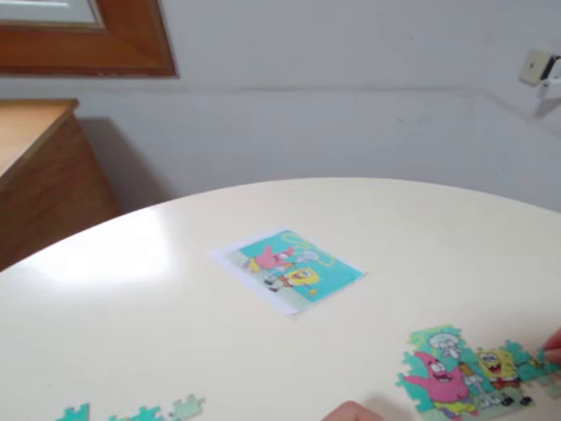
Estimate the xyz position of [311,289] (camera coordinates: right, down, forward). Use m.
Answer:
(0.032, 0.105, 0.398)

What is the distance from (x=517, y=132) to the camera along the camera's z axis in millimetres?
963

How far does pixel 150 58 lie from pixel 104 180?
421mm

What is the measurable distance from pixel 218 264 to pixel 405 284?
196mm

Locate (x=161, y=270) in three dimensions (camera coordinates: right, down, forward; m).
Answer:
(-0.117, 0.083, 0.432)

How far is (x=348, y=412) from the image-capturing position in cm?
22.3

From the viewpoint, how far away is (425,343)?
327mm

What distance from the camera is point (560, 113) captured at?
85.2 centimetres

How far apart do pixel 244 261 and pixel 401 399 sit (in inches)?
9.20

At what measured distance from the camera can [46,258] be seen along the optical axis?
45.8 centimetres

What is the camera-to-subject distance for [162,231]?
1.636 ft

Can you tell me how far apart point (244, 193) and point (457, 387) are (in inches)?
15.52

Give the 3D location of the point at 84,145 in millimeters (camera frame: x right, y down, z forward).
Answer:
(-448, -197, 1060)

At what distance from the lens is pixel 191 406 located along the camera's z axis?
295 mm

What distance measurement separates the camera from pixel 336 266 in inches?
16.83

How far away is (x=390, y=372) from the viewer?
305 millimetres
